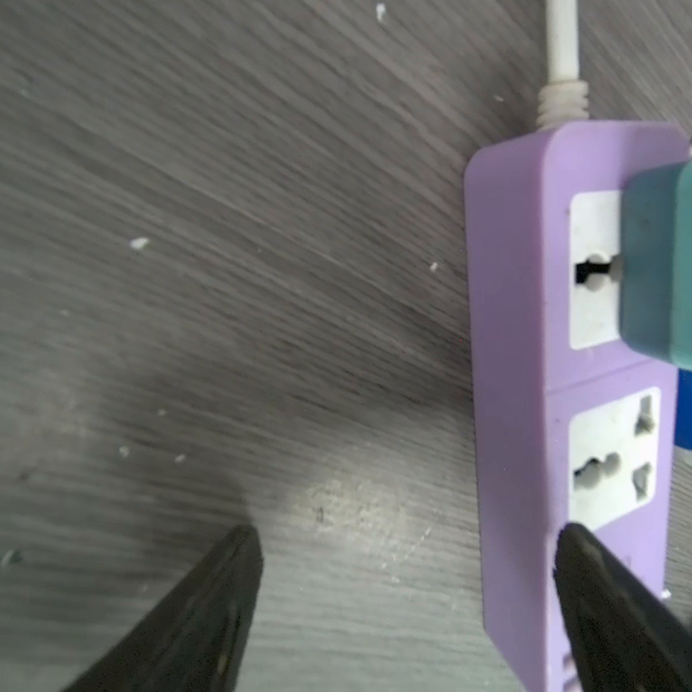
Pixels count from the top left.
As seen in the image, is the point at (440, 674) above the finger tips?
No.

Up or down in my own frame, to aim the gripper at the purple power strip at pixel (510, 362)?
Up.

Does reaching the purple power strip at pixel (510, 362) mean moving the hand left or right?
Right.

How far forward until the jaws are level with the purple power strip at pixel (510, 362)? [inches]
0.9 inches.

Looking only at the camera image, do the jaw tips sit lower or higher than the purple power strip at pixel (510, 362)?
Lower.

